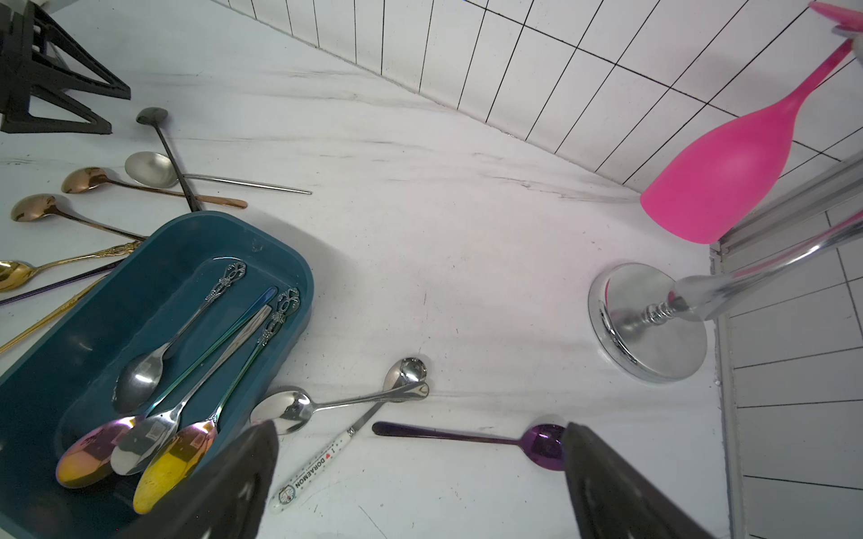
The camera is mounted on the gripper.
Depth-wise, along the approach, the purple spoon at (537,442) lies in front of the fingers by 13.8 cm.
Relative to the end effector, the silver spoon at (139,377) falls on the left.
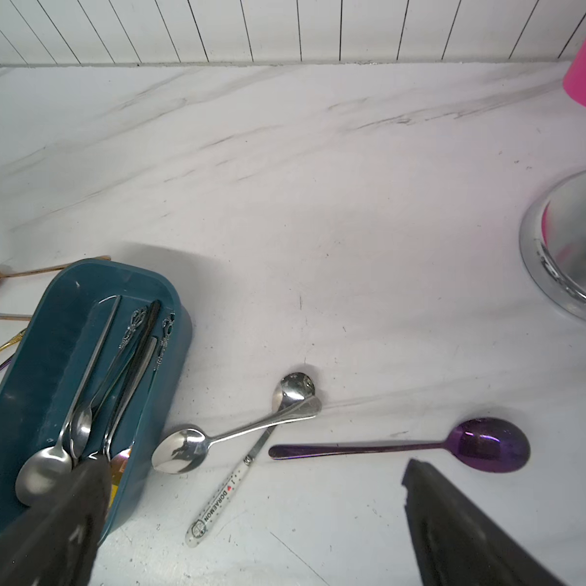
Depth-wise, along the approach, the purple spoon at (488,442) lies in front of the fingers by 12.2 cm.
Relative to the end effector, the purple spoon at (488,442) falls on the right.
